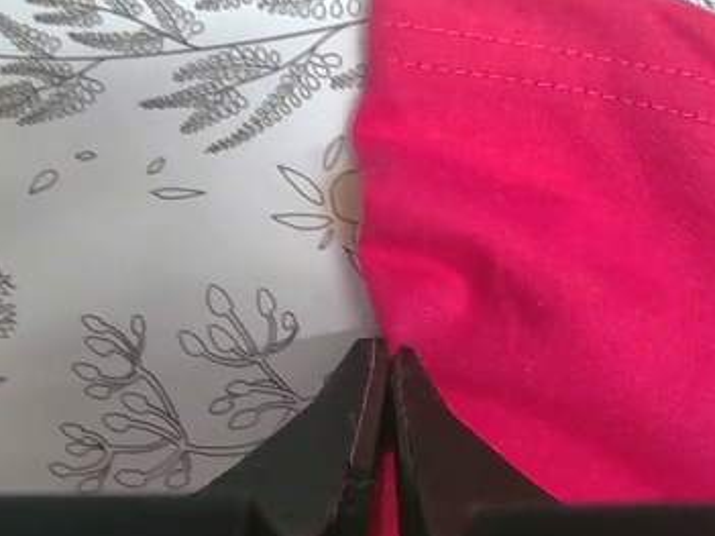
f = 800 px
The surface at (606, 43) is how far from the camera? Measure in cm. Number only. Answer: 14.6
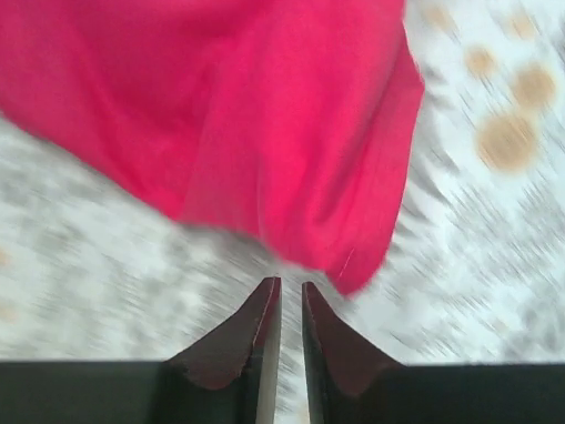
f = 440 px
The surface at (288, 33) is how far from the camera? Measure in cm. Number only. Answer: 23.9
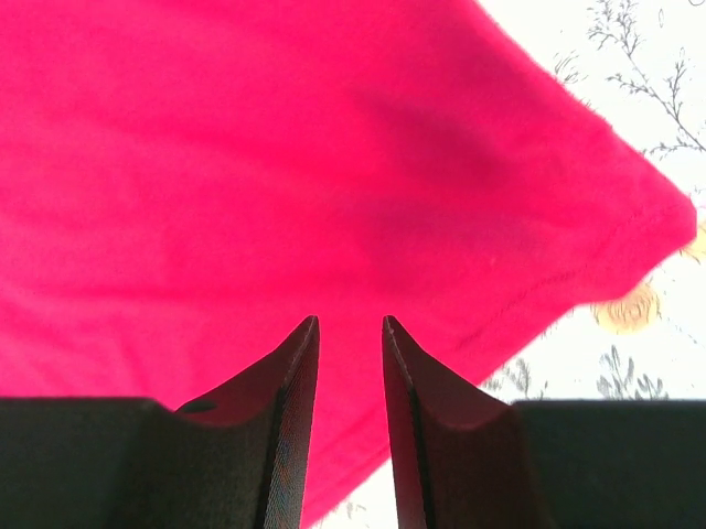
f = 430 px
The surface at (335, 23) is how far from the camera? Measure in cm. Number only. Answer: 15.5
